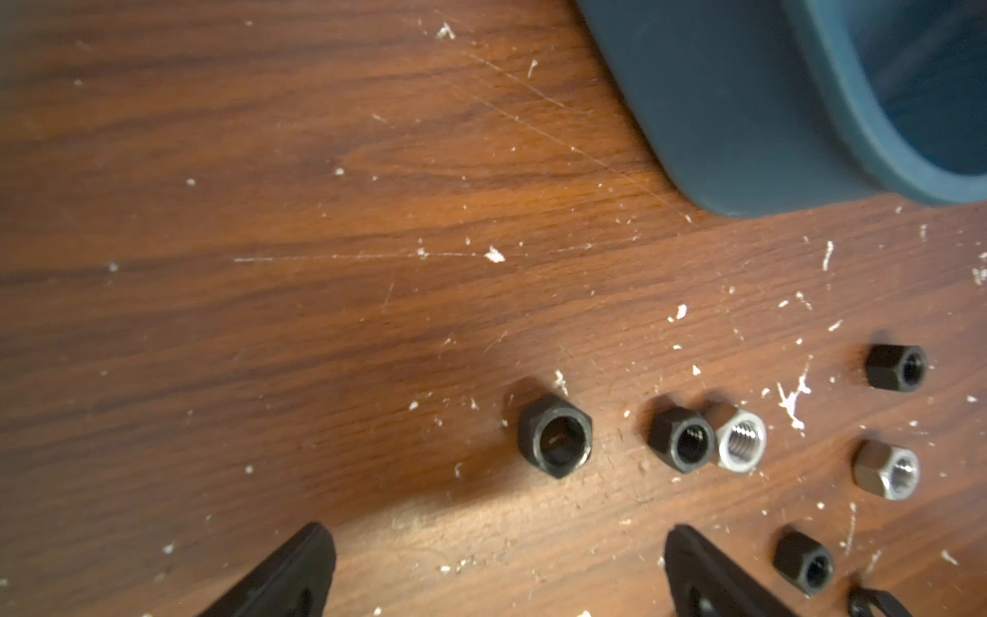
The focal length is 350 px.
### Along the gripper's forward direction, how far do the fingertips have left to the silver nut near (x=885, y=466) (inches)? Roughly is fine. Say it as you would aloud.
two inches

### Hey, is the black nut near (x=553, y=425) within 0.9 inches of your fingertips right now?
no

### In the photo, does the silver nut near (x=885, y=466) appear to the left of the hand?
no

